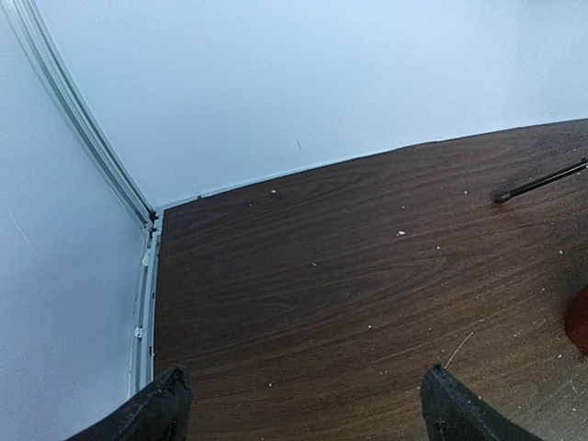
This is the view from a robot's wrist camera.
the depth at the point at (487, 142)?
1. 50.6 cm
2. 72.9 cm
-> 1.
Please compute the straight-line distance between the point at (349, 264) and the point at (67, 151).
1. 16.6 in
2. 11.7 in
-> 1.
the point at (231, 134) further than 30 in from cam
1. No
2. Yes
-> 1.
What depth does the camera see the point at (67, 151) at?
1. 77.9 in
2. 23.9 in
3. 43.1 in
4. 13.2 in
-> 4.
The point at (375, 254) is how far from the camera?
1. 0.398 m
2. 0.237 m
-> 1.
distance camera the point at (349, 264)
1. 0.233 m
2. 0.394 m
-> 2.
